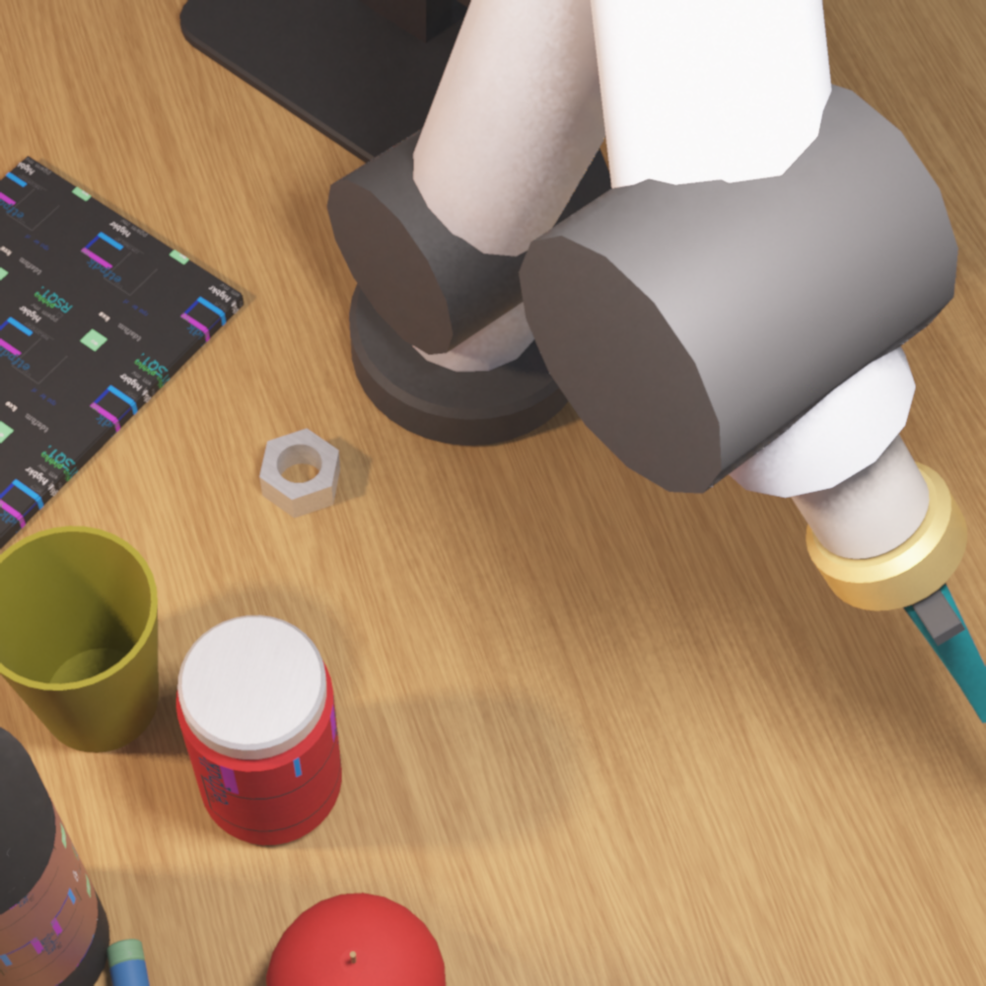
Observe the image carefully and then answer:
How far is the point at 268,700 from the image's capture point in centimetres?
83.2

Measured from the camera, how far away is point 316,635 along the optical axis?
983mm

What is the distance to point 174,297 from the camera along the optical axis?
3.523 ft

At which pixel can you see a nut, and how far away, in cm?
(298, 454), 102.5 cm

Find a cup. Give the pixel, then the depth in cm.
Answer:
[80,634], 95.8 cm

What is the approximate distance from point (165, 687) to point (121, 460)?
0.14 meters

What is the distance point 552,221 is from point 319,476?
0.642ft

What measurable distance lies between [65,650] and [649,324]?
46.8 centimetres

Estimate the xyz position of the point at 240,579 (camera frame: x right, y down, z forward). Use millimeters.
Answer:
(-133, 45, 998)

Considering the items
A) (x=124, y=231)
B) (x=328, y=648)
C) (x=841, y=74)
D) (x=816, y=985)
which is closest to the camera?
(x=816, y=985)

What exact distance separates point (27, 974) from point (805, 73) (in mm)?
500

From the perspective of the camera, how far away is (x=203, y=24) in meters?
1.18

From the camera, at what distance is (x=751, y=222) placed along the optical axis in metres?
0.60

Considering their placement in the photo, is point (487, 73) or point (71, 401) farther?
point (71, 401)

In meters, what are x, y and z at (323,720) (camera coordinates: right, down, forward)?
(-0.075, 0.101, 0.848)

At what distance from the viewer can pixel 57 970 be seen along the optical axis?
0.84m

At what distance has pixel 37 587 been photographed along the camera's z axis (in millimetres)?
913

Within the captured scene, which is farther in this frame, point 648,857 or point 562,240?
point 648,857

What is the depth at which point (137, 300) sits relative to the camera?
3.517 feet
